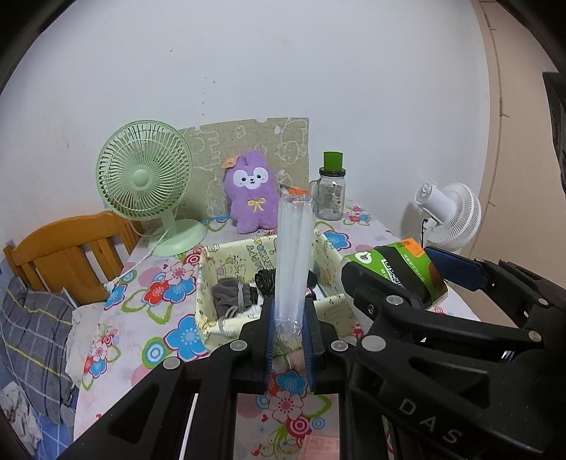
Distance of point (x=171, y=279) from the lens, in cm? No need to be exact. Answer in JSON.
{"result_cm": 41}
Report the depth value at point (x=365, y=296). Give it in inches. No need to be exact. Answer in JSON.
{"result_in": 4}
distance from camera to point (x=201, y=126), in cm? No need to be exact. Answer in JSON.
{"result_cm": 51}
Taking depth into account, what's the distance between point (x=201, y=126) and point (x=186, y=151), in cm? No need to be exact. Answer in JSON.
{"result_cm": 20}
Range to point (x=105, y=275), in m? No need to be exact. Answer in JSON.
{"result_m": 0.61}
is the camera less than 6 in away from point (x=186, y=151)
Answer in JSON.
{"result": false}
